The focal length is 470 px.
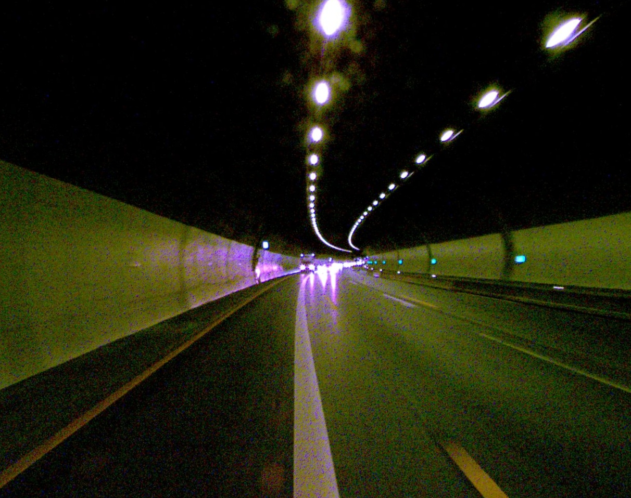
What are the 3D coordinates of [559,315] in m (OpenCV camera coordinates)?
(6.18, 1.73, 12.35)

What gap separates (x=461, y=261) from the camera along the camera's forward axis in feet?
129

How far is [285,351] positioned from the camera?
8975 mm

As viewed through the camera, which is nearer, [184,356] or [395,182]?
[184,356]

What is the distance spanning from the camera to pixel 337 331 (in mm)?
11094

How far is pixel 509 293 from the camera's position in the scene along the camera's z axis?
55.8 ft

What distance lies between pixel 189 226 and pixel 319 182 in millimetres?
21270

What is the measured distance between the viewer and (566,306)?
13.4m

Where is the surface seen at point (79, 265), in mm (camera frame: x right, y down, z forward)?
(-4423, 316, 8595)

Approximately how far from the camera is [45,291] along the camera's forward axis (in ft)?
24.3

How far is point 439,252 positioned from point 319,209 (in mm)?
16021

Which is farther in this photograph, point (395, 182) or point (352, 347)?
point (395, 182)

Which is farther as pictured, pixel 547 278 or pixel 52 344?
pixel 547 278

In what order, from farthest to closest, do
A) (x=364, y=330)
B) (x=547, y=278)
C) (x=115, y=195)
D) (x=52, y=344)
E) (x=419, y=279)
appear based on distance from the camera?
(x=419, y=279), (x=547, y=278), (x=364, y=330), (x=115, y=195), (x=52, y=344)

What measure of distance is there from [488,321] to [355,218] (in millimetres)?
62098

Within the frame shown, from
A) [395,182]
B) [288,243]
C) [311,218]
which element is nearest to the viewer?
[395,182]

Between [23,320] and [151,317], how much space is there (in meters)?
5.58

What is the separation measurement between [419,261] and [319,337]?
1828 inches

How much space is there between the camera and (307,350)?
895cm

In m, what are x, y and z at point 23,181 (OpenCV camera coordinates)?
(-4.12, -0.95, 6.48)

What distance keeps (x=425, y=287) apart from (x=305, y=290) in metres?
6.55

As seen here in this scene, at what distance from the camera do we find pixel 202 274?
19.6 m

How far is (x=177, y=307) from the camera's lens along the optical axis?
48.9 feet
